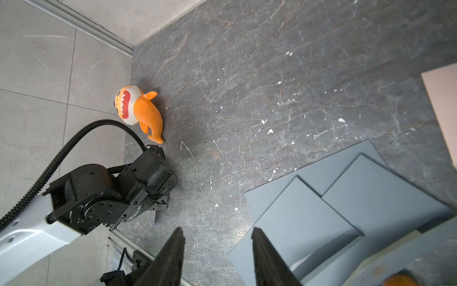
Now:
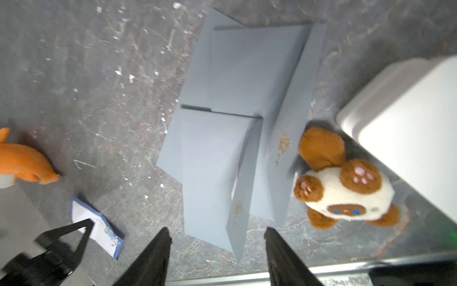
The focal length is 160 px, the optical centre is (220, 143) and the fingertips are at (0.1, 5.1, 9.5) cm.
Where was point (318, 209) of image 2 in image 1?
out of view
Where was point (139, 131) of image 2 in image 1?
[248, 164]
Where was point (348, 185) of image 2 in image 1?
out of view
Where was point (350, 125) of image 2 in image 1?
out of view
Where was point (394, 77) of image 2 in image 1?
out of view
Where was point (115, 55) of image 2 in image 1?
[269, 111]
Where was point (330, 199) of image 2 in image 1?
out of view
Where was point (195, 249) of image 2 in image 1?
[226, 274]
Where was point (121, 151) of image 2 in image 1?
[223, 164]
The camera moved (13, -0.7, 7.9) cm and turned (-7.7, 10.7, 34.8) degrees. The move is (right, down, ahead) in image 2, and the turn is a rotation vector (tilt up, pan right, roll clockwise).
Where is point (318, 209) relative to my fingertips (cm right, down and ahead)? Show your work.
Same point in image 1: out of view, so can't triangulate
Estimated depth ≈ 17.5 cm
Right of the camera ≈ 10.8 cm
Down from the camera ≈ 6.7 cm
From the fingertips = (right, down, depth) - fingertips = (10.8, 6.7, 17.5) - (0.1, 5.1, 9.5) = (10.7, 1.6, 8.0) cm
Between the fingers? no
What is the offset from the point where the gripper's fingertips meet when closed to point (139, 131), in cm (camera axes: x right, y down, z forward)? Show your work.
Same point in image 1: (248, 164)
Lens distortion: small
With the camera's turn undone = (248, 164) rotated by (7.7, -10.7, -34.8) degrees = (220, 133)
Disparity in x = 220 - 139 = 81 px
Pixels from centre = 220 - 220 = 0 px
Depth = (focal length × move right - pixels from centre × move ahead) / disparity = (160 × 13 - 0 × 7.9) / 81 = (2080 - 0) / 81 = 2080 / 81 = 25.7 cm
Right of the camera ≈ -12.9 cm
Down from the camera ≈ -1.8 cm
From the fingertips = (right, down, depth) - fingertips = (-12.9, -1.8, 25.7) - (0.1, 5.1, 9.5) = (-13.0, -6.9, 16.2) cm
Between the fingers? no
